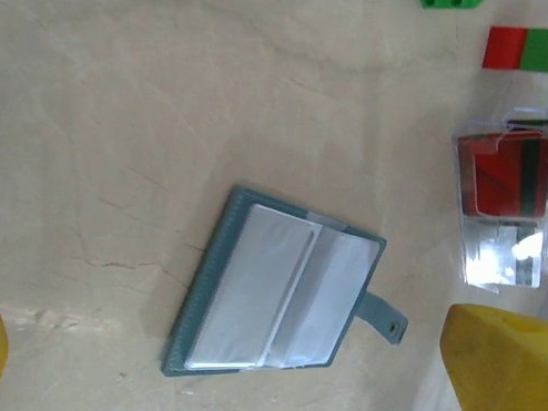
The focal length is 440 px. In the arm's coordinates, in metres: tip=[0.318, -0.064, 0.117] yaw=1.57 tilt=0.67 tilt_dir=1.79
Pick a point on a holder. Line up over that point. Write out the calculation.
Holder: at (281, 286)
Spot straight below the gripper: (62, 194)
Offset right in the image ≈ 0.113 m
Offset up in the image ≈ -0.083 m
Image right, in the arm's axes = (cos(yaw), sin(yaw)) = (cos(1.57), sin(1.57)) = (0.001, 1.000)
Image up, in the arm's axes = (-sin(yaw), cos(yaw)) = (-1.000, 0.001)
Move = offset right × image right + offset up × image up = 0.113 × (0.001, 1.000) + (-0.083) × (-1.000, 0.001) = (0.083, 0.113) m
Goal = tip + move = (0.318, -0.064) + (0.083, 0.113) = (0.401, 0.049) m
Distance to move = √(0.083² + 0.113²) = 0.140 m
Lined up before moving (within 0.02 m)? 0.140 ≥ 0.02, so no
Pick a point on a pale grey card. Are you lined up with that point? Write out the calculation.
Pale grey card: at (253, 280)
Spot straight below the gripper: (62, 194)
Offset right in the image ≈ 0.093 m
Offset up in the image ≈ -0.072 m
Image right, in the arm's axes = (cos(yaw), sin(yaw)) = (cos(1.57), sin(1.57)) = (0.001, 1.000)
Image up, in the arm's axes = (-sin(yaw), cos(yaw)) = (-1.000, 0.001)
Move = offset right × image right + offset up × image up = 0.093 × (0.001, 1.000) + (-0.072) × (-1.000, 0.001) = (0.072, 0.093) m
Goal = tip + move = (0.318, -0.064) + (0.072, 0.093) = (0.390, 0.029) m
Distance to move = √(0.072² + 0.093²) = 0.118 m
Lined up (within 0.02 m)? 0.118 ≥ 0.02, so no
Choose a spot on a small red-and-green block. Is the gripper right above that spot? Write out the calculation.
Small red-and-green block: at (530, 49)
Spot straight below the gripper: (62, 194)
Offset right in the image ≈ 0.341 m
Offset up in the image ≈ 0.041 m
Image right, in the arm's axes = (cos(yaw), sin(yaw)) = (cos(1.57), sin(1.57)) = (0.001, 1.000)
Image up, in the arm's axes = (-sin(yaw), cos(yaw)) = (-1.000, 0.001)
Move = offset right × image right + offset up × image up = 0.341 × (0.001, 1.000) + 0.041 × (-1.000, 0.001) = (-0.041, 0.341) m
Goal = tip + move = (0.318, -0.064) + (-0.041, 0.341) = (0.277, 0.277) m
Distance to move = √((-0.041)² + 0.341²) = 0.343 m
Lined up (within 0.02 m)? 0.343 ≥ 0.02, so no
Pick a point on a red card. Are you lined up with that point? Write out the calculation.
Red card: at (503, 176)
Spot straight below the gripper: (62, 194)
Offset right in the image ≈ 0.328 m
Offset up in the image ≈ -0.056 m (measured parallel to the ground, though from here the point appears above the landing spot)
Image right, in the arm's axes = (cos(yaw), sin(yaw)) = (cos(1.57), sin(1.57)) = (0.001, 1.000)
Image up, in the arm's axes = (-sin(yaw), cos(yaw)) = (-1.000, 0.001)
Move = offset right × image right + offset up × image up = 0.328 × (0.001, 1.000) + (-0.056) × (-1.000, 0.001) = (0.056, 0.328) m
Goal = tip + move = (0.318, -0.064) + (0.056, 0.328) = (0.374, 0.264) m
Distance to move = √(0.056² + 0.328²) = 0.333 m
Lined up (within 0.02 m)? 0.333 ≥ 0.02, so no
